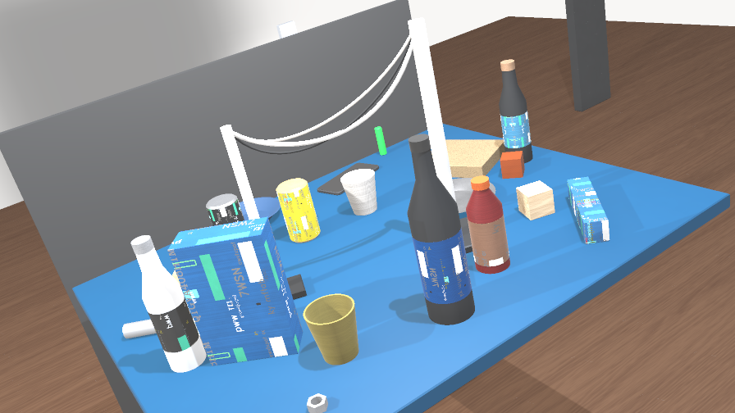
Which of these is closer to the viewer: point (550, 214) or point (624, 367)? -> Point (550, 214).
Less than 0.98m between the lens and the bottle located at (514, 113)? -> No.
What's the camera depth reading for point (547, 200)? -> 1.32m.
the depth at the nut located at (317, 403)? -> 0.98m.
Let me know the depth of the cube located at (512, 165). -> 1.50m.
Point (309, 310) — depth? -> 1.06m.
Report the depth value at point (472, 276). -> 1.20m.
